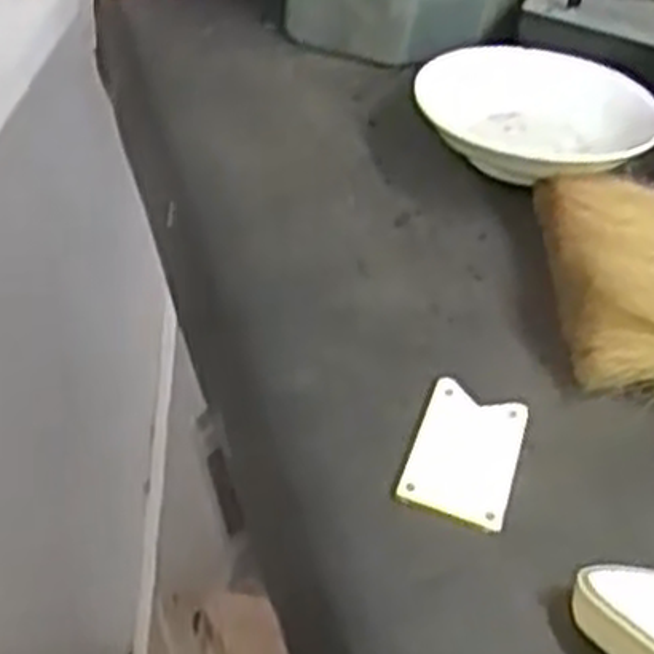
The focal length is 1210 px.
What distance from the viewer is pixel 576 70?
55.1 centimetres

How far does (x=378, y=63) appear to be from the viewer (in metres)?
0.57

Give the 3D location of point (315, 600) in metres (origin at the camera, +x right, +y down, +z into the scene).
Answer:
(-0.004, 0.086, 0.382)

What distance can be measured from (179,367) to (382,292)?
34.2cm

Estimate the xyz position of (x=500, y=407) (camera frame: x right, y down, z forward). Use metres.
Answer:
(0.061, 0.029, 0.435)

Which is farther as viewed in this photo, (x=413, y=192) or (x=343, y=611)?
(x=413, y=192)

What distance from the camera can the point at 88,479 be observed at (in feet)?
2.94

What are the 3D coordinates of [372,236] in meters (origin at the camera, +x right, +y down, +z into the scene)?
(0.018, -0.037, 0.492)

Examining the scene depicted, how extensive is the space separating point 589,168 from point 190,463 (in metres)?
0.43

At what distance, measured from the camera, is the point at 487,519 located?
1.319 ft

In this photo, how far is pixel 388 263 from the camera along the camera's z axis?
481 mm

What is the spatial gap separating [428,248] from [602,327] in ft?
0.27

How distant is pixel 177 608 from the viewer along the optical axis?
0.94 m

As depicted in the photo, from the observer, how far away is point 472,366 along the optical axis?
1.464ft

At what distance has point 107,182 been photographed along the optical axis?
71.1 cm

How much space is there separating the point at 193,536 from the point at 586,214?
50.9 cm

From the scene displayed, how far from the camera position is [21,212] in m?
0.71

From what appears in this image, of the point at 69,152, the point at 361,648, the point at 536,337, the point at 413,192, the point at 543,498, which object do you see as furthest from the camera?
the point at 69,152

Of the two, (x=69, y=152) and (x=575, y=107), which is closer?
(x=575, y=107)

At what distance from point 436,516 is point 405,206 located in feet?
0.51

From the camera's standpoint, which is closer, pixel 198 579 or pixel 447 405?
pixel 447 405

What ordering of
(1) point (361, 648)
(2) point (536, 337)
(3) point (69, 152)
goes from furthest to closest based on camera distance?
(3) point (69, 152) > (2) point (536, 337) > (1) point (361, 648)

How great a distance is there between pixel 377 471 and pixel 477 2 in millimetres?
258
